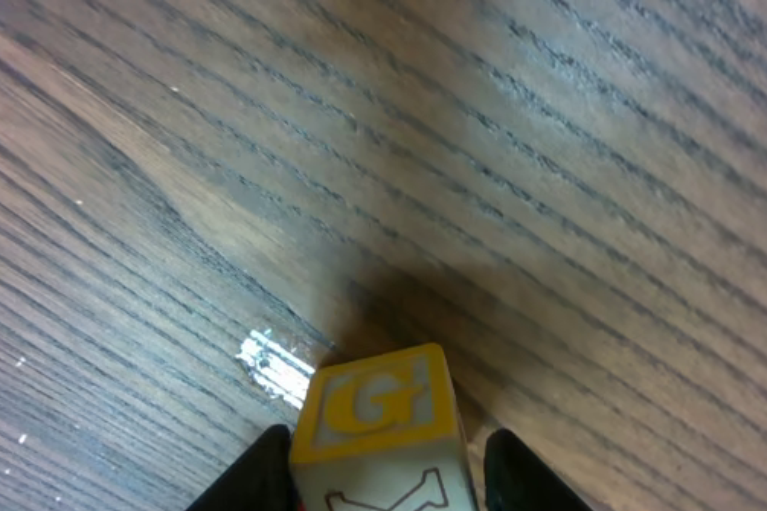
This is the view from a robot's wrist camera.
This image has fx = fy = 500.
how far is the cream cube away from the gripper tips
(in inches)
The straight-line distance between the gripper tips and the cream cube is 0.6 inches.
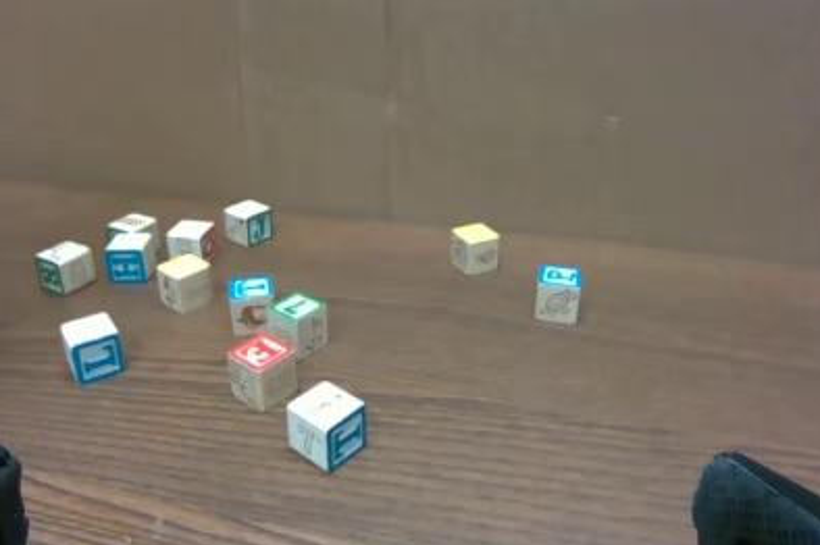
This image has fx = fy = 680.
how far is the blue-printed white cube at (92, 342) away from the gripper tips
(in inches)
The straight-line distance between the gripper tips and the blue-printed white cube at (92, 342) is 14.5 inches.
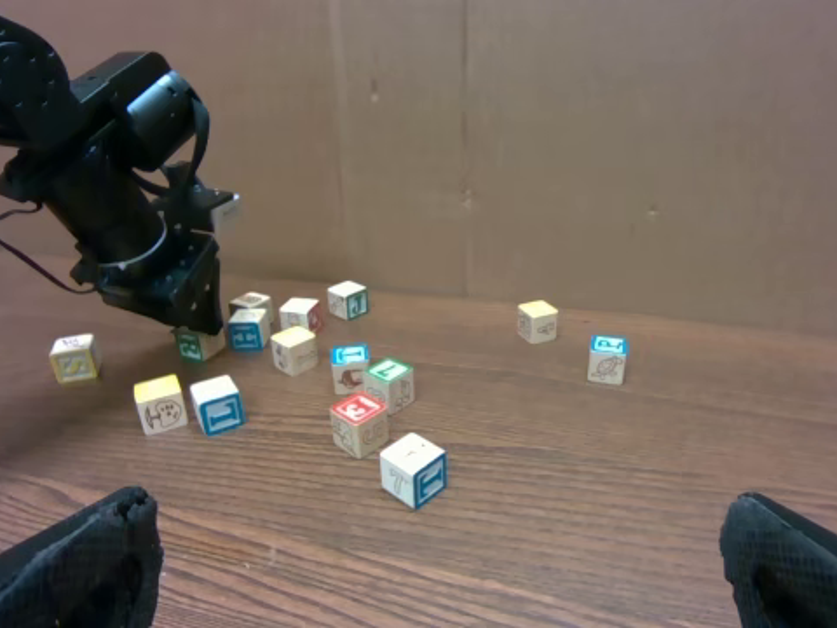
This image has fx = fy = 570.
how far is the pale cube at (360, 417) away from the gripper tips
(in inches)
The straight-line distance between the gripper tips and the pale cube at (360, 417) is 12.1 inches.
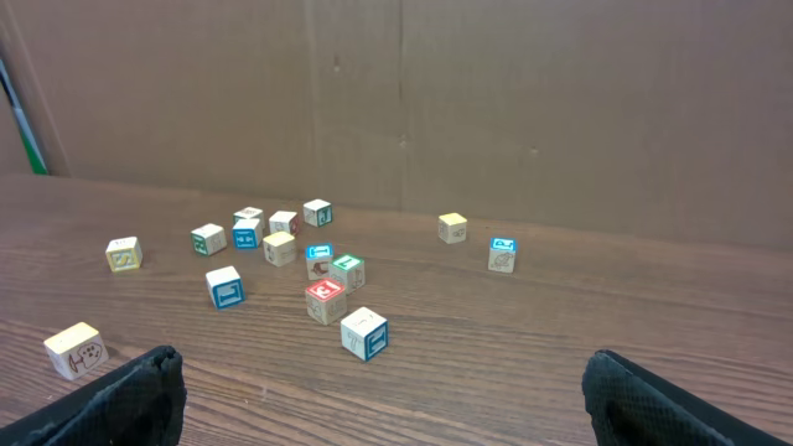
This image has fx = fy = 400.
how far is the red-faced cube at (326, 296) away from the gripper tips
(in inches)
The straight-line distance between the gripper tips and the red-faced cube at (326, 296) is 12.1 inches.
